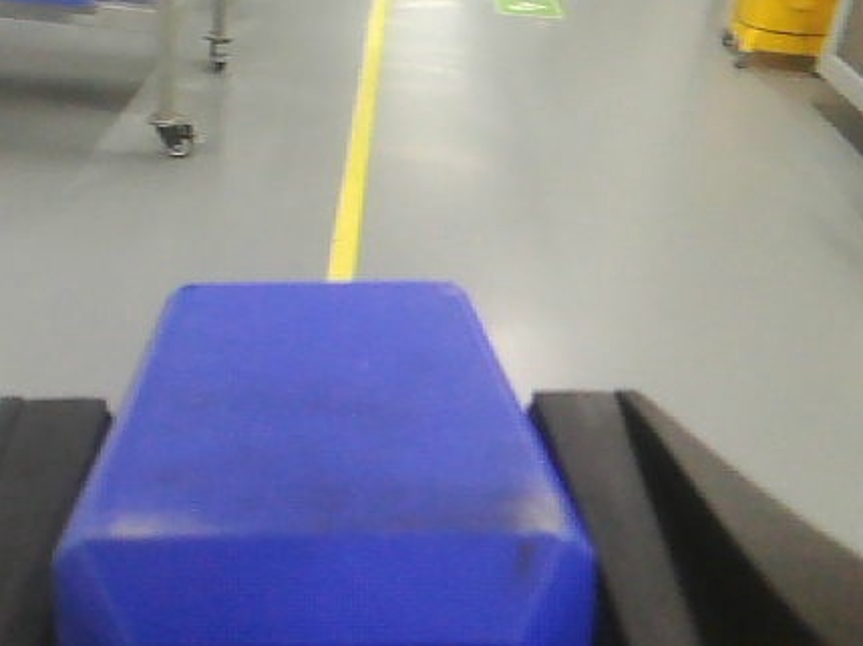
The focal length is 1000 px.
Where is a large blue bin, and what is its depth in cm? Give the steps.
Pixel: (326, 514)
Endpoints: (81, 495), (566, 495)
Size in the image = 566 - 81 = 485 px
Physical size ≈ 4.2 cm
Distance = focal length * physical size / size in the image = 1000 * 4.2 / 485 = 8.7 cm
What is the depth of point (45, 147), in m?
2.465
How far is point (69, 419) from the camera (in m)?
0.106
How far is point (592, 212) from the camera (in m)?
2.410
